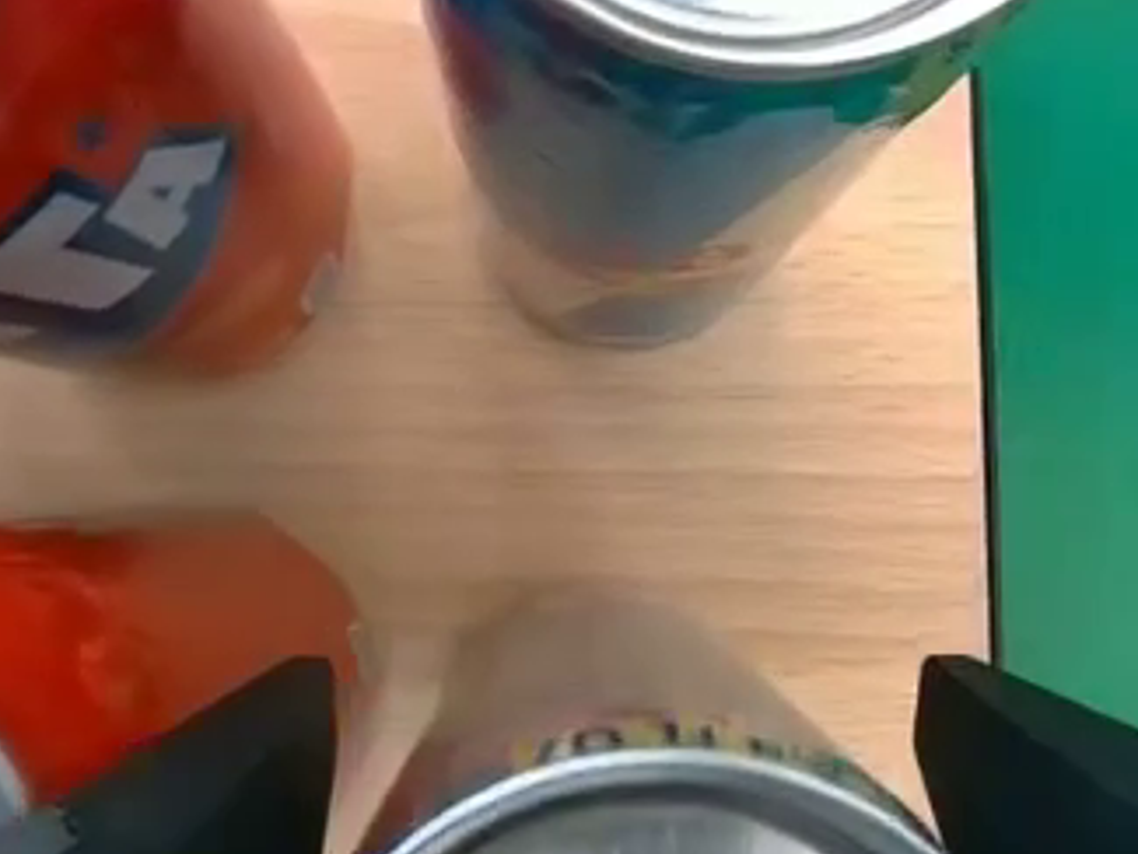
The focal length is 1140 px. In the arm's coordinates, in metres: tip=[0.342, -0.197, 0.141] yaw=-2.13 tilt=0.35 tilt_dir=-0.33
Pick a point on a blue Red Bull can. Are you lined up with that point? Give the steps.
Blue Red Bull can: pixel (698, 50)
Spot straight below the gripper: (653, 722)
Offset right in the image ≈ 0.001 m
Offset up in the image ≈ 0.049 m
Image right, in the arm's axes = (cos(yaw), sin(yaw)) = (cos(-2.13), sin(-2.13)) = (-0.531, -0.848)
Image up, in the arm's axes = (-sin(yaw), cos(yaw)) = (0.848, -0.531)
Move = offset right × image right + offset up × image up = 0.001 × (-0.531, -0.848) + 0.049 × (0.848, -0.531) = (0.041, -0.027) m
Goal = tip + move = (0.342, -0.197) + (0.041, -0.027) = (0.383, -0.224) m
Distance to move = √(0.041² + (-0.027)²) = 0.049 m
Lined up (within 0.02 m)? 0.049 ≥ 0.02, so no
